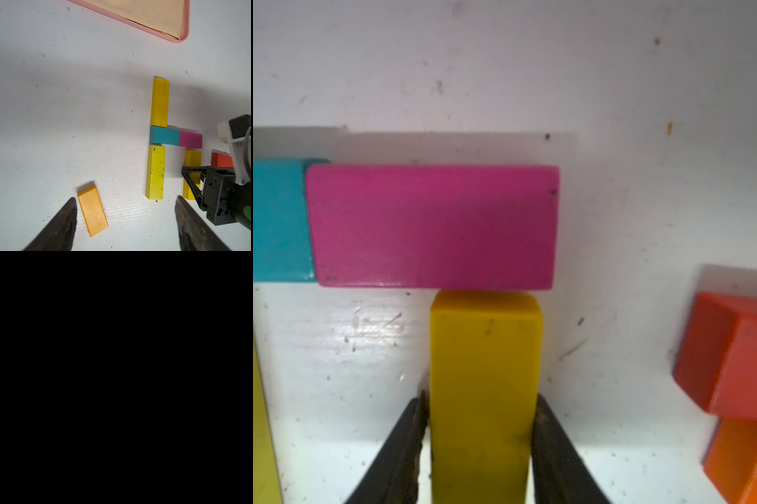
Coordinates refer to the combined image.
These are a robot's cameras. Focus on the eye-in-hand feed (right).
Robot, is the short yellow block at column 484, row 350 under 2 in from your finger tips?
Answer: yes
